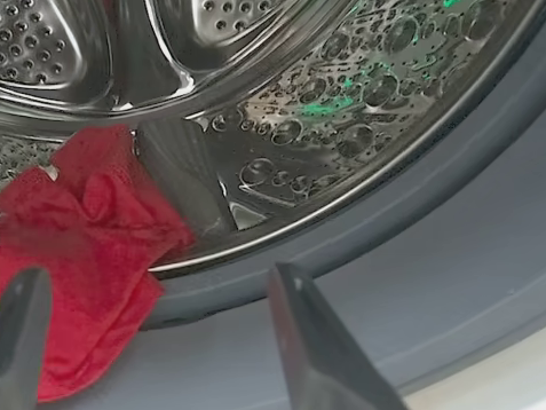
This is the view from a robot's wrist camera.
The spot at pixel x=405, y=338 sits 212 mm from the camera.
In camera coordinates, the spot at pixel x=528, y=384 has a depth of 223 mm.
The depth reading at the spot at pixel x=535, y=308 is 205 mm.
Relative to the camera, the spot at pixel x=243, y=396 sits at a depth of 222 mm.
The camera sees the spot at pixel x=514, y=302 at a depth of 200 mm.
